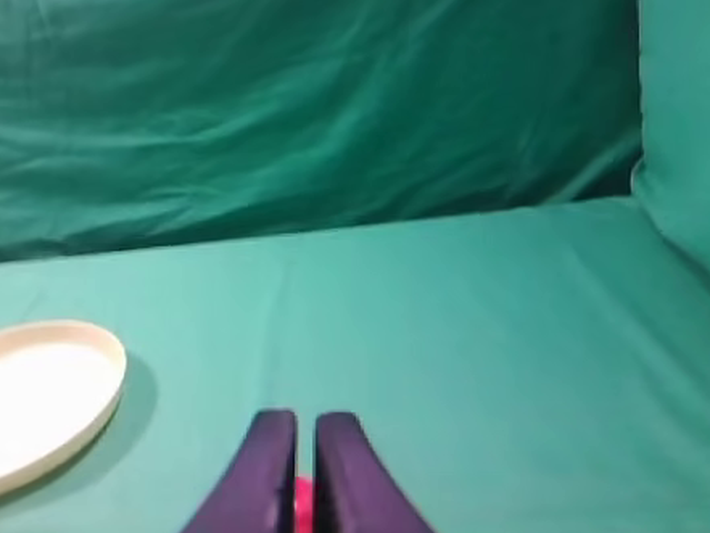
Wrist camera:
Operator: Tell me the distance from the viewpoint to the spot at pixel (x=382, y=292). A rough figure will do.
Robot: Relative to the camera, the spot at pixel (x=382, y=292) sits at a depth of 0.64 metres.
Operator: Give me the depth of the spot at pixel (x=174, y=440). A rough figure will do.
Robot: From the lens, the spot at pixel (x=174, y=440) is about 0.51 metres away.
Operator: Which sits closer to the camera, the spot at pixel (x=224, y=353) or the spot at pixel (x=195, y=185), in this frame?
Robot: Comparing how far the spot at pixel (x=224, y=353) and the spot at pixel (x=195, y=185) are from the camera, the nearer is the spot at pixel (x=224, y=353).
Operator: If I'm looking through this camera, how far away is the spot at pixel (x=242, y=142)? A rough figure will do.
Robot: The estimated depth of the spot at pixel (x=242, y=142) from the camera is 0.75 metres.
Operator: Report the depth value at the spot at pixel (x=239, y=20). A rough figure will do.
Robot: The spot at pixel (x=239, y=20) has a depth from the camera of 0.70 metres.
